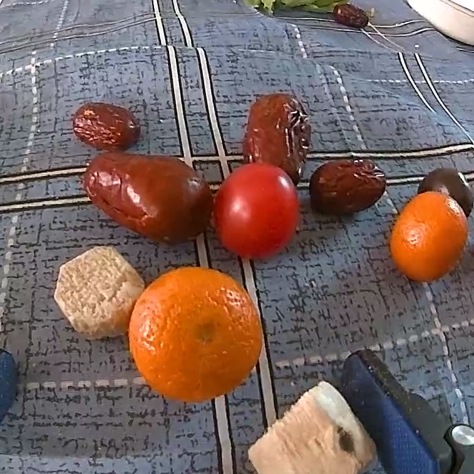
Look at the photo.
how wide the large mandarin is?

About 3.4 centimetres

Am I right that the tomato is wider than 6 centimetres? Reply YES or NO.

NO

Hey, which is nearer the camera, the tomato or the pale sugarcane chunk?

The pale sugarcane chunk

